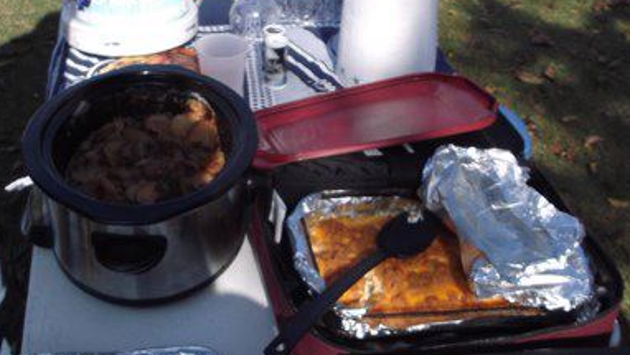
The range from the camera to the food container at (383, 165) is 1.22 metres.
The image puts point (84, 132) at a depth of 1.23 metres.
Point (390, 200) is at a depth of 1.20 metres.
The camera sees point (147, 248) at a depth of 1.08 metres.
